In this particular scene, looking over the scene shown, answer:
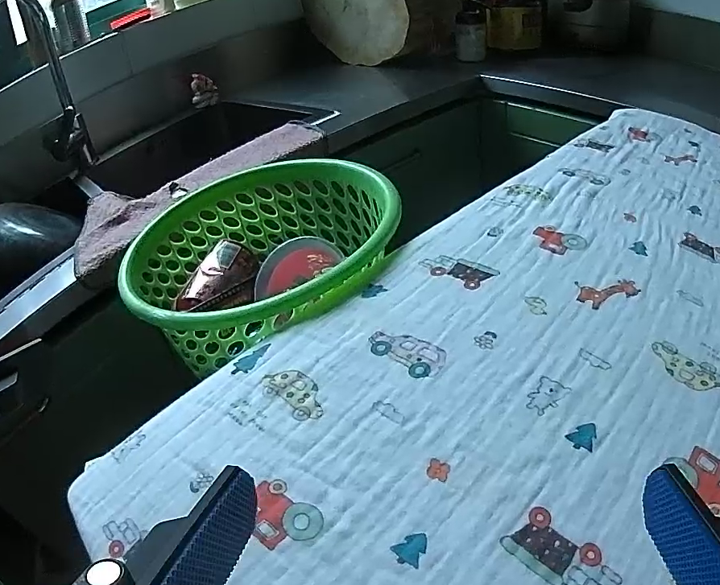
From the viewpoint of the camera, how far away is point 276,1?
1032 mm

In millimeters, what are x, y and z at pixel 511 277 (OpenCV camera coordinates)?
(108, -12, 346)

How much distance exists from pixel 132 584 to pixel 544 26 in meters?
1.163

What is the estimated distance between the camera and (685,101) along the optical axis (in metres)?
0.673

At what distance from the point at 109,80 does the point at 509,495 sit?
1028 mm

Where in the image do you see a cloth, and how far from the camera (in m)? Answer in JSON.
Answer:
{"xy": [609, 389], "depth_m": 0.251}

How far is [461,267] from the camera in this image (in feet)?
1.193

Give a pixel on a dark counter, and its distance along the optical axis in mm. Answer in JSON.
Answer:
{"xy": [366, 87], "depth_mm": 863}

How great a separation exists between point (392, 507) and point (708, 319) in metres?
0.242

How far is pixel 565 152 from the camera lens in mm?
500

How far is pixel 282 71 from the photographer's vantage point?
110.2cm

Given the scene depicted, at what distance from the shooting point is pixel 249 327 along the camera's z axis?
364mm

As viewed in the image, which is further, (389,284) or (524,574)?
(389,284)

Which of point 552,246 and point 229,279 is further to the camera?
point 229,279

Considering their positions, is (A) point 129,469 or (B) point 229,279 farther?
(B) point 229,279

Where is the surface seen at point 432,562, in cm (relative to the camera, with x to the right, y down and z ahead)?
(2.9, 12.1, 19.9)

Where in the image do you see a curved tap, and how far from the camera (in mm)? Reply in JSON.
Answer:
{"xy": [60, 83], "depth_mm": 736}

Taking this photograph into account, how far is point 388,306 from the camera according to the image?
34.2cm

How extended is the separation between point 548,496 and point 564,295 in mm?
155

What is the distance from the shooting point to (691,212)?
377mm
